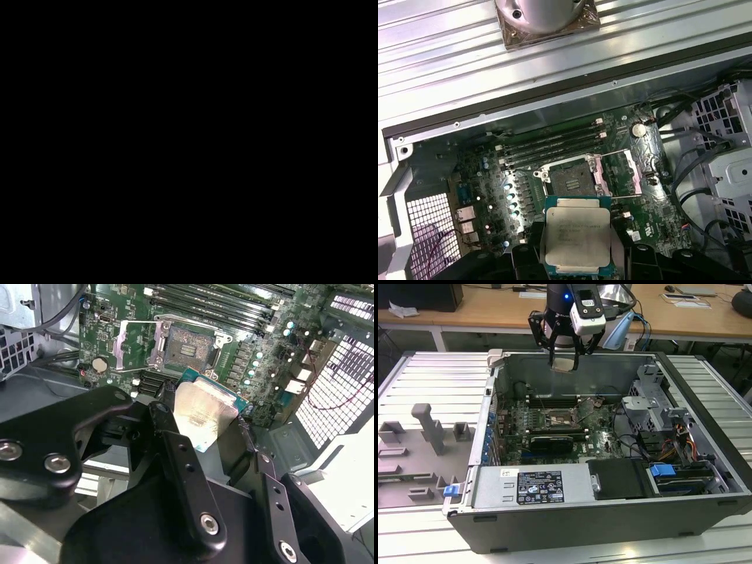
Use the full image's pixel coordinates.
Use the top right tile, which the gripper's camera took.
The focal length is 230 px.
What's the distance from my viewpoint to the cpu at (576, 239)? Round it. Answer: 15 cm, roughly.
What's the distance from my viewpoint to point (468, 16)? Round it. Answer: 38 cm, roughly.
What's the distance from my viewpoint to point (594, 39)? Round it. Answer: 38 cm, roughly.
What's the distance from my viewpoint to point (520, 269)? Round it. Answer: 9 cm, roughly.
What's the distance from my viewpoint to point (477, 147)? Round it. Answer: 34 cm, roughly.
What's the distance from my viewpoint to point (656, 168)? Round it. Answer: 34 cm, roughly.
